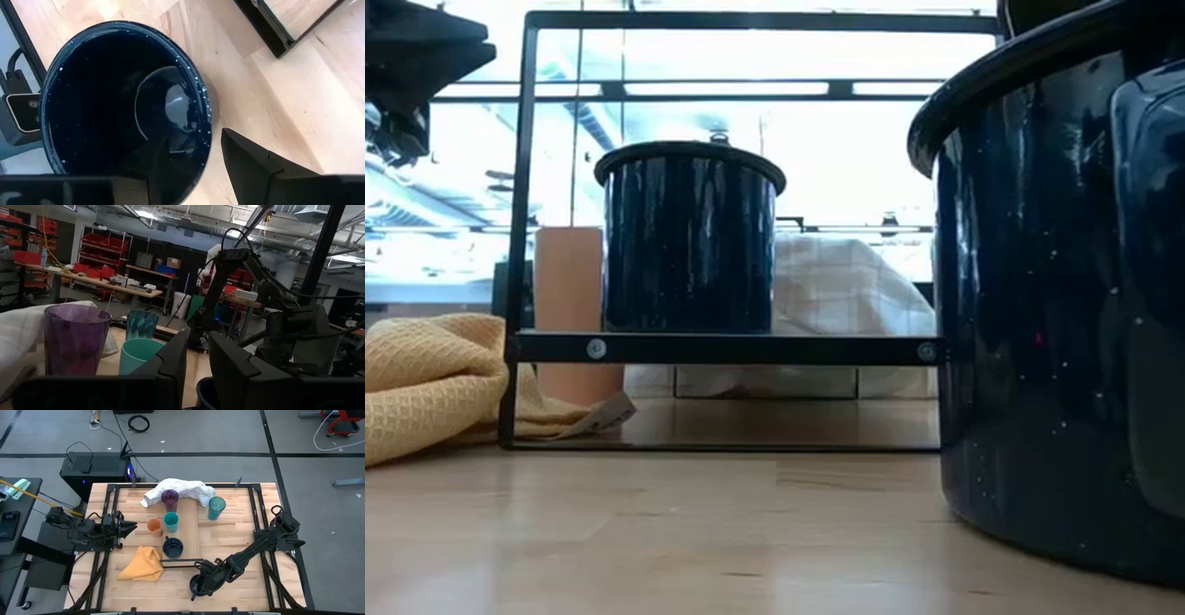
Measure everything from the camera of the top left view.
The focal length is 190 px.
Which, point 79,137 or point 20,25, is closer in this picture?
point 79,137

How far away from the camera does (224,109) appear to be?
15.8 cm

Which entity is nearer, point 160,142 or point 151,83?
point 160,142

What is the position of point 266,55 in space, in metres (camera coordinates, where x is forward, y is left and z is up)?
(0.145, -0.067, 0.038)

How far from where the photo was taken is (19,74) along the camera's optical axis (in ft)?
0.706

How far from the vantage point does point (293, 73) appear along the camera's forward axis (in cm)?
14.0

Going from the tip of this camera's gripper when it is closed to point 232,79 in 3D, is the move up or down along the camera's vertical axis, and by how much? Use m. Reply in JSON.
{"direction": "up", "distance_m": 0.039}

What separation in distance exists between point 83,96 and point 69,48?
1.48 inches

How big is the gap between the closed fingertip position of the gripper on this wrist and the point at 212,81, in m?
0.066

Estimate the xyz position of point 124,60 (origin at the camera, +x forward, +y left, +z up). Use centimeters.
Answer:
(12.9, 4.0, 3.0)

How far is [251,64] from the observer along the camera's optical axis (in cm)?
14.9

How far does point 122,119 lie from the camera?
15.7cm

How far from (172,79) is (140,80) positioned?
28mm

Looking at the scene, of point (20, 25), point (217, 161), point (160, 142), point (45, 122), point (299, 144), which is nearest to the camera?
point (160, 142)

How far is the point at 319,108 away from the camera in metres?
0.136

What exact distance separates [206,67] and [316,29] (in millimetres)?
85

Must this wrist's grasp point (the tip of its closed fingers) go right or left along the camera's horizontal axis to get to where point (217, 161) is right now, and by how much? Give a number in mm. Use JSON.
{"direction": "right", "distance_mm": 22}

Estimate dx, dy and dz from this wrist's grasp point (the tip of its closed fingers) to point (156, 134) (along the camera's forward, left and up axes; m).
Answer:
(0.053, 0.033, -0.009)

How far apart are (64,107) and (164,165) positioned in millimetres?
76

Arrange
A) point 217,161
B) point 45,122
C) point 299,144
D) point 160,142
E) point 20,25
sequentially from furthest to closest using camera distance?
point 20,25 → point 217,161 → point 299,144 → point 45,122 → point 160,142

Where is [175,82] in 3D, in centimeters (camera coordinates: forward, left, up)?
(16.3, 0.5, 1.9)

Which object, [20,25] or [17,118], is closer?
[17,118]

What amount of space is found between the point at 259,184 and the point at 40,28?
27.9 cm

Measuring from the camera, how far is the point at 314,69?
0.136m

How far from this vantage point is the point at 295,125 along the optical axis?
0.142 meters

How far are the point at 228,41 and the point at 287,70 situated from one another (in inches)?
2.03

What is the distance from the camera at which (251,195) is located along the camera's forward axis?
7.5 cm
